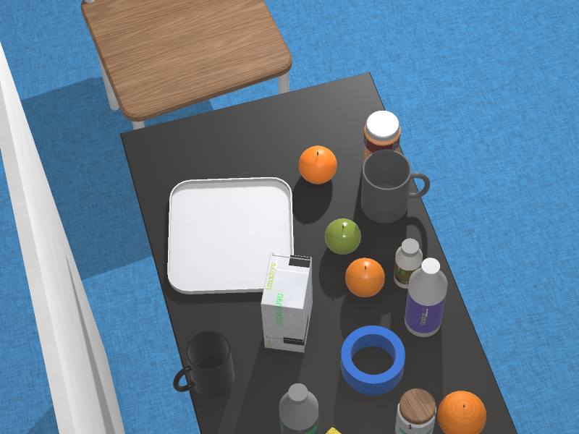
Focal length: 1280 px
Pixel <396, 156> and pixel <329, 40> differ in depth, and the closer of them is pixel <396, 156>.
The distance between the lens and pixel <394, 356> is 2.17 m.
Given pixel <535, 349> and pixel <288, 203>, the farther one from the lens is pixel <535, 349>.
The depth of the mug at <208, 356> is 2.19 m.
